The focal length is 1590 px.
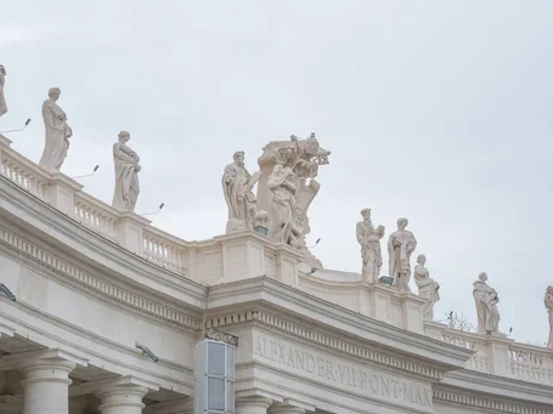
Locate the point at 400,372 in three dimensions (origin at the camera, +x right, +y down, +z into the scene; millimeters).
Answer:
(3837, 5117, 49194)

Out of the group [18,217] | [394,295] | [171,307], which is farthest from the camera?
[394,295]

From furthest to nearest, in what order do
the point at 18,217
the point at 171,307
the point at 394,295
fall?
the point at 394,295, the point at 171,307, the point at 18,217

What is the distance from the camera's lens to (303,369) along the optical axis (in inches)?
1768

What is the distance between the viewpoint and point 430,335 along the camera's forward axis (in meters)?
53.4

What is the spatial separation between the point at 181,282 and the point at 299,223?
27.7 feet

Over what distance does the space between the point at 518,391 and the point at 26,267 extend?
80.7 ft

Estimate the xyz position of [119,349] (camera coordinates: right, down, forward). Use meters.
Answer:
(-3.94, 3.58, 40.10)

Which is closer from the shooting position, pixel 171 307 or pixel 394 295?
pixel 171 307

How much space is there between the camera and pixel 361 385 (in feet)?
155

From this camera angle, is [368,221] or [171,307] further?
[368,221]

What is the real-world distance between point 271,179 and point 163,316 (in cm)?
748

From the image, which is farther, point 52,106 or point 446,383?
point 446,383

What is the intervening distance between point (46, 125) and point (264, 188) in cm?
1209

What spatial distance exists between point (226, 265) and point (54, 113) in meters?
7.41

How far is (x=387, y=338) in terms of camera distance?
47702 millimetres

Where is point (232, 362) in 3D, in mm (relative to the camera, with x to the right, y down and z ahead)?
(-1142, 4061, 41556)

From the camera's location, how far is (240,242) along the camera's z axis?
44.5m

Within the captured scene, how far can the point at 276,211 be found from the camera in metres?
47.5

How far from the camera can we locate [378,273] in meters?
50.4

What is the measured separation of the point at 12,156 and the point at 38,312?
376cm

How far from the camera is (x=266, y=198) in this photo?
164 ft

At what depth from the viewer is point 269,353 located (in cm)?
4360
